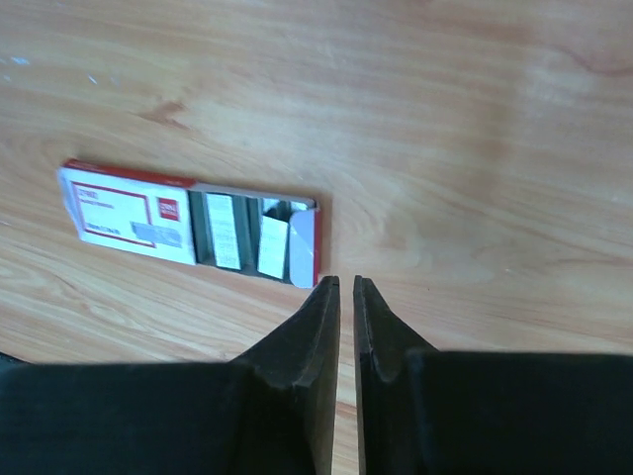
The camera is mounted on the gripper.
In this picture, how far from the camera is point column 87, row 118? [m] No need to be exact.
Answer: 0.20 metres
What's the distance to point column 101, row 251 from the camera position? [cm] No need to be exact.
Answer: 24 centimetres
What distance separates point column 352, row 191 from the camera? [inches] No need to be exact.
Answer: 7 inches
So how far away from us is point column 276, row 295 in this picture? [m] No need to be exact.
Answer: 0.21 metres
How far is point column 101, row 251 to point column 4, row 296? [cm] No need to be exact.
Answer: 10 centimetres
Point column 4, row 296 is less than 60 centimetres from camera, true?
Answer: yes
